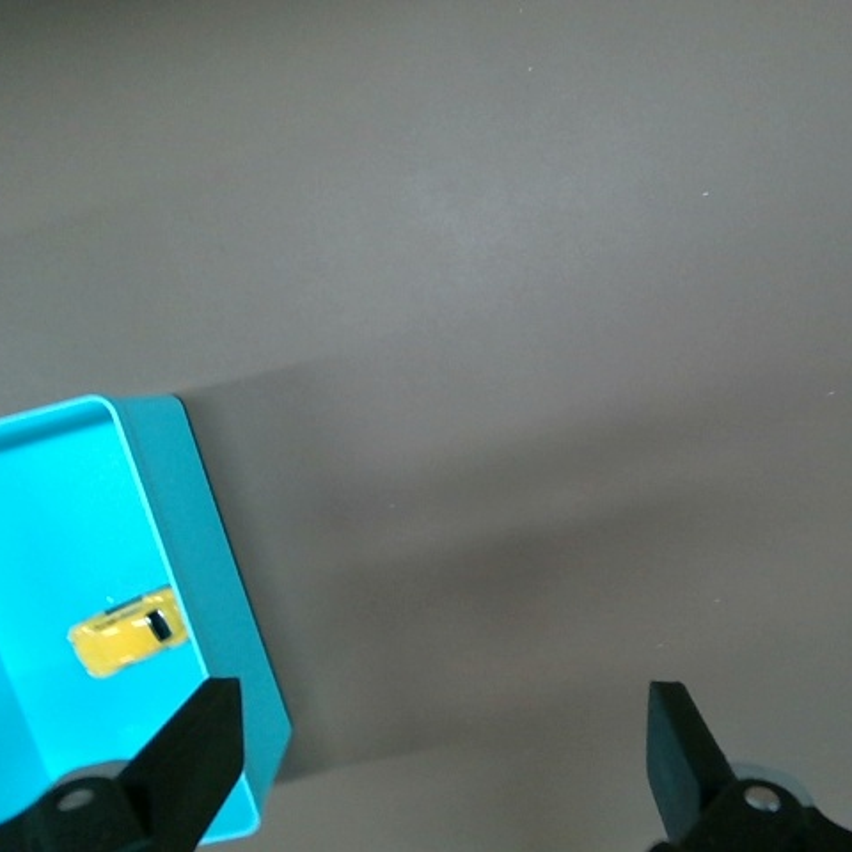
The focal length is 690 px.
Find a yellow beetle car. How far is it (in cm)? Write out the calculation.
Location: (144, 625)
Edge pixels: (116, 605), (140, 661)
Span in pixels = sqrt((140 - 116)^2 + (661 - 605)^2) = 61 px
True span: about 4.8 cm
Distance = focal length * true span / span in pixels = 690 * 4.8 / 61 = 54.3 cm
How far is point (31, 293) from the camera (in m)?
0.514
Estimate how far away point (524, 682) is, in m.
0.556
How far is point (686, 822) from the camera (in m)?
0.116
